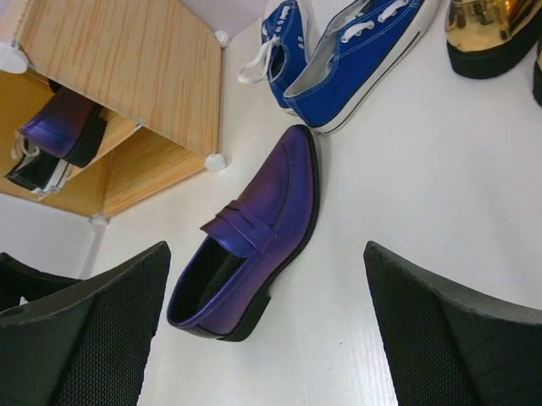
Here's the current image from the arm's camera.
Input: Which way should the camera pan to bring the blue sneaker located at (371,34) to the middle of the frame: left or right?
Output: Right
Input: Which direction should a lid resting on the shiny gold black-soled shoe located at (492,33) be shifted in the image to cover the blue sneaker instead, left or right?
Output: Left
Input: If you stood behind the lens, would the purple shoe located at (264,228) be on your right compared to the shiny gold black-soled shoe located at (492,33)?
Output: No
